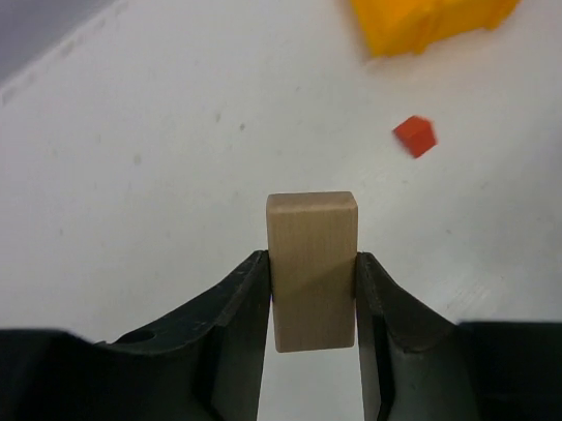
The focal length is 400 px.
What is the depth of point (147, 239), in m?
0.383
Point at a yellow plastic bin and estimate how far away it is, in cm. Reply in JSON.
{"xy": [439, 0], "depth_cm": 35.9}
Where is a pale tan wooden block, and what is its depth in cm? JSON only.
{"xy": [312, 269], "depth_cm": 14.0}
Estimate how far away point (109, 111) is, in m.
0.407
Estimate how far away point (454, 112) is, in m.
0.427
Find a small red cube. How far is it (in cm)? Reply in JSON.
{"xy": [415, 136], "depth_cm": 40.1}
